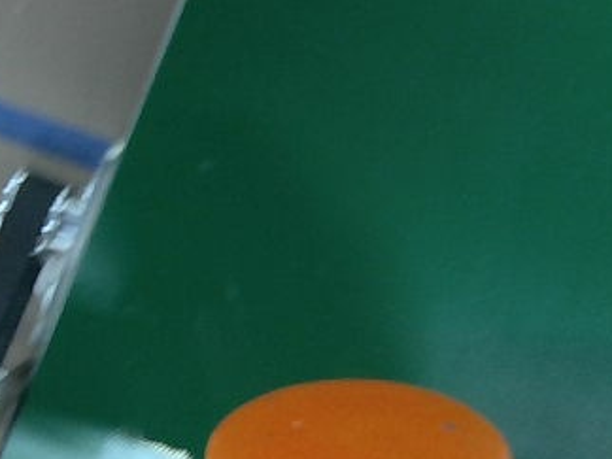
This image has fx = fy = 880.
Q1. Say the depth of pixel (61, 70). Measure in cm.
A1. It's about 25.9 centimeters away.

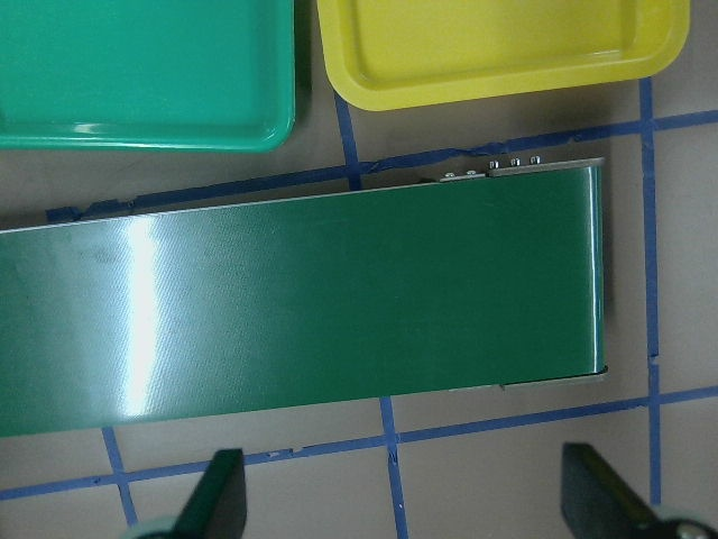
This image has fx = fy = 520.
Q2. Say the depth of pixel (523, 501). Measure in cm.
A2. It's about 48.4 centimeters away.

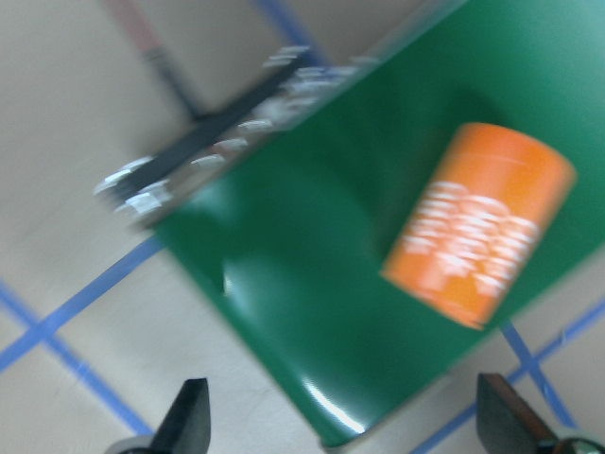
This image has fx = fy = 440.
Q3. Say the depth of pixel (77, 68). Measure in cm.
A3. It's about 24.5 centimeters away.

